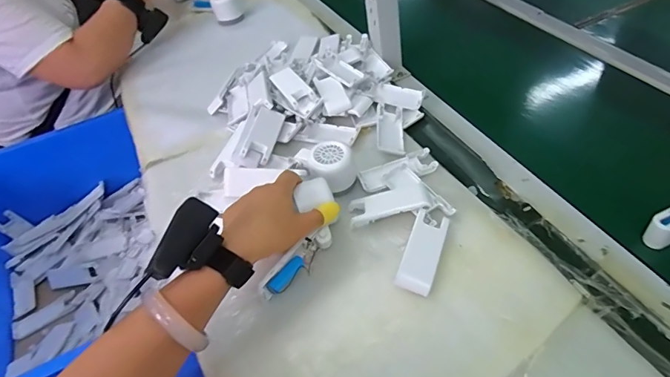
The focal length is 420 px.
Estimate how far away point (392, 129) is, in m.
0.611
